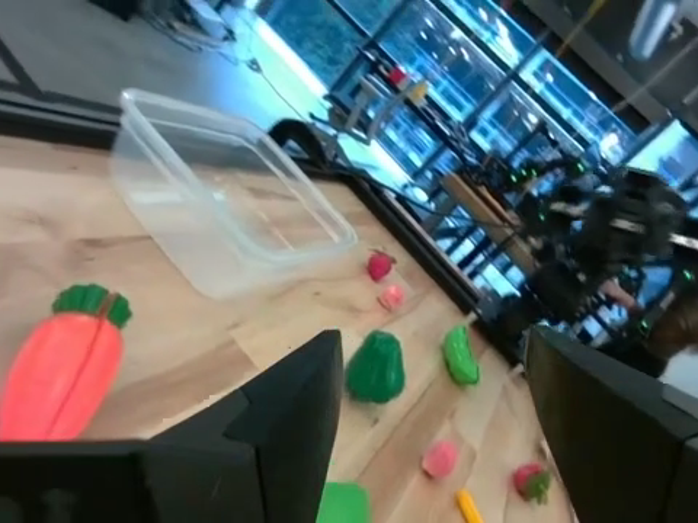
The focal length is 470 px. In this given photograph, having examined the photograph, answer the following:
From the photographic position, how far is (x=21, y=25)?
7.386ft

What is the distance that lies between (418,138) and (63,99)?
9.354ft

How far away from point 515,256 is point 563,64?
275.7 cm

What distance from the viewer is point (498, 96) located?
405.5 cm

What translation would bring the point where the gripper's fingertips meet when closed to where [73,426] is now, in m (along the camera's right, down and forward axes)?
(-0.132, 0.047, 0.092)

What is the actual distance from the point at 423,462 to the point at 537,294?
1.346 feet

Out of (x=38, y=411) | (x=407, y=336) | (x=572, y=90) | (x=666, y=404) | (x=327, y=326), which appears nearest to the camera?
(x=666, y=404)

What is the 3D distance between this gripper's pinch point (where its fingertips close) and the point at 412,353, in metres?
0.419

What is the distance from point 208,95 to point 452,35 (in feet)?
7.390

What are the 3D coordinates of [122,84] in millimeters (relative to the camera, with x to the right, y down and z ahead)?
(-1150, -904, 2509)

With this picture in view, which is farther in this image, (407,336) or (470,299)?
(470,299)

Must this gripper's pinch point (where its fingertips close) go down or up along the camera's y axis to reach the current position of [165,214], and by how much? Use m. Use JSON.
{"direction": "up", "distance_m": 0.053}

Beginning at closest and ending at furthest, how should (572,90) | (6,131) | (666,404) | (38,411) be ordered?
(666,404) < (38,411) < (6,131) < (572,90)

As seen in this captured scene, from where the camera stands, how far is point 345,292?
0.512 metres

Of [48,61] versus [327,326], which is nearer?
[327,326]

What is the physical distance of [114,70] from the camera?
257.0 cm

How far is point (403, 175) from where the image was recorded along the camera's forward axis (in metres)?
4.218

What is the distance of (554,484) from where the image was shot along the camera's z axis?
51.8 centimetres

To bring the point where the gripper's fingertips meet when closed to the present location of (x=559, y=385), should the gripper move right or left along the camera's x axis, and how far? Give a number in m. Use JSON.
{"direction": "right", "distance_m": 0.020}

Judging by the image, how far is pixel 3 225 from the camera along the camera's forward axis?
28.1 centimetres

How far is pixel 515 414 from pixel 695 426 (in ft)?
1.931

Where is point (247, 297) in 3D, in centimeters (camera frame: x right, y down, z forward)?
(-8.0, 2.9, 38.8)

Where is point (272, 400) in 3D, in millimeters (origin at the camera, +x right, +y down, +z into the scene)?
(-11, 21, 71)

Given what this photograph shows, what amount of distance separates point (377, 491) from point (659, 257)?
399 mm

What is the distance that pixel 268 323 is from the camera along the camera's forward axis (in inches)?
15.02

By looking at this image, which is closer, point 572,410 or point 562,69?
point 572,410

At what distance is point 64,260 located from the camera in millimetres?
292
